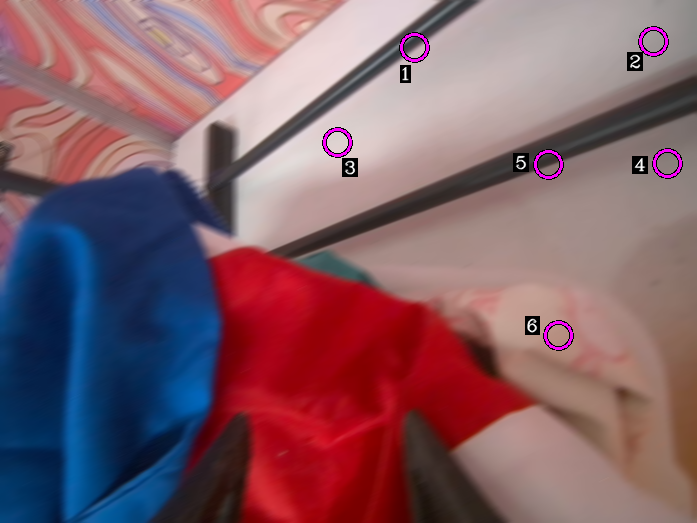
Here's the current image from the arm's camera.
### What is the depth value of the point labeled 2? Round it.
0.21 m

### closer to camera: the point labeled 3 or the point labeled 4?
the point labeled 4

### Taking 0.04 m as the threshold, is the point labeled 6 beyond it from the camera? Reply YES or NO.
YES

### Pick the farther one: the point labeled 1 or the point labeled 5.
the point labeled 1

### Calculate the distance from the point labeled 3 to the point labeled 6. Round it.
0.33 m

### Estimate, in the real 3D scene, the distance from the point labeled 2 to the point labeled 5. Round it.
0.10 m

